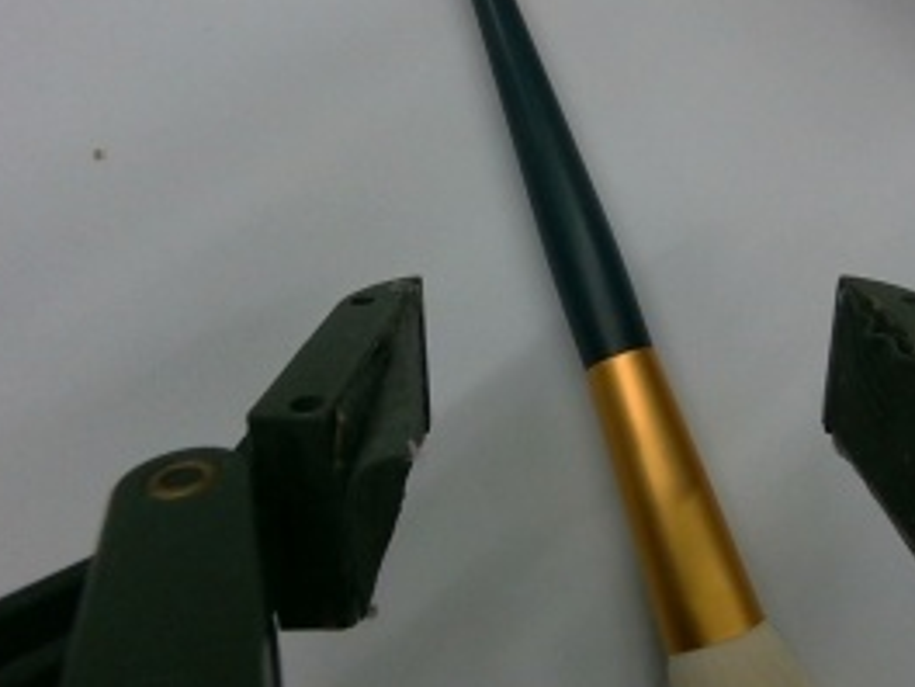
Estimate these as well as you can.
camera frame: the location of the gold ferrule at (x=701, y=595) relative to the brush at (x=726, y=650), as left/right, up/down, forward/back distances? In cm, please. Positive means right and up and forward. -> [-0.3, 0.7, 0.3]
Do you think the gold ferrule is too wide for the gripper fingers if they open to 3 cm? Answer yes or no. -> No.
